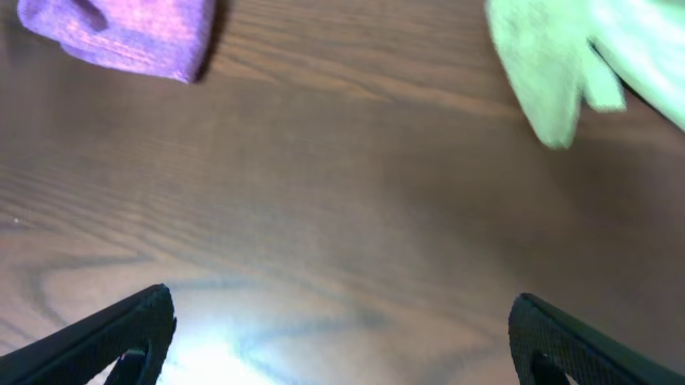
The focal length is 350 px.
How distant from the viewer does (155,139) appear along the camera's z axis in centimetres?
31.5

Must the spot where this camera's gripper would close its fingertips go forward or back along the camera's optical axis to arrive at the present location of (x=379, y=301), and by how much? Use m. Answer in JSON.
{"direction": "forward", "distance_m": 0.165}

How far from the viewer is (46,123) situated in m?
0.330

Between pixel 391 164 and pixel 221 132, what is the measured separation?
0.506ft

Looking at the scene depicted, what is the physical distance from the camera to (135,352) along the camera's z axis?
8.2 cm

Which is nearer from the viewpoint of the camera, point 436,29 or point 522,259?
point 522,259

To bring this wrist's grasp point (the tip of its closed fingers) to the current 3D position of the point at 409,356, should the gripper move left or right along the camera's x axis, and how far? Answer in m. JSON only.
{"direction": "right", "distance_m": 0.050}

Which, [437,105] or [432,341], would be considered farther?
[437,105]

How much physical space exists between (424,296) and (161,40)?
12.39 inches

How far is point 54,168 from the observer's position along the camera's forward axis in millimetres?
315

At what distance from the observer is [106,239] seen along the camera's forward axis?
0.955ft

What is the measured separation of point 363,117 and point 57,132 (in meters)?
0.289

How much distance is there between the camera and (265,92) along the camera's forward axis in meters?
0.320

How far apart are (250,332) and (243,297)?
26 mm

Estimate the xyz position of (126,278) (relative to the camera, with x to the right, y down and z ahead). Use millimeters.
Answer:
(-173, 71, 280)

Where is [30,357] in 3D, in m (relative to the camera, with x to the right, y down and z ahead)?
(-0.055, 0.030, 0.061)

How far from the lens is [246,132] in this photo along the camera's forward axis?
31.0 cm

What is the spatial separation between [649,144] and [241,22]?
37.8 cm

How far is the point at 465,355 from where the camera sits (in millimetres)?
245

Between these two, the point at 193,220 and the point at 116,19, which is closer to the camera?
the point at 193,220

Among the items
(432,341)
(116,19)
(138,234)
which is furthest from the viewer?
(116,19)

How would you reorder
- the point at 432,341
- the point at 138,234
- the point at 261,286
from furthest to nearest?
the point at 138,234, the point at 261,286, the point at 432,341

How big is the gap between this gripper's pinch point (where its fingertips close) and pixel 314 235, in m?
0.184

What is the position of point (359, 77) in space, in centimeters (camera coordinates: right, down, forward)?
(1.8, -10.4, 31.7)

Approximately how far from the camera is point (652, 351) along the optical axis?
0.773 ft

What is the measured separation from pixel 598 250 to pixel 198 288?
0.307 m

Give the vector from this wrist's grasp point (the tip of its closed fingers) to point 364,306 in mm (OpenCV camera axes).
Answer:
(19, 52, 165)
